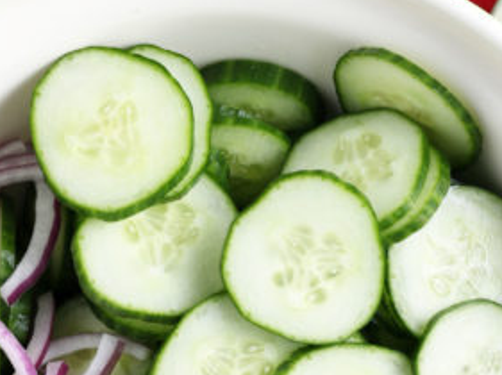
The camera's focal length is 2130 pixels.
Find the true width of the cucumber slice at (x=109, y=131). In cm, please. 4 centimeters
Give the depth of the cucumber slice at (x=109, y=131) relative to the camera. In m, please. 0.55 meters
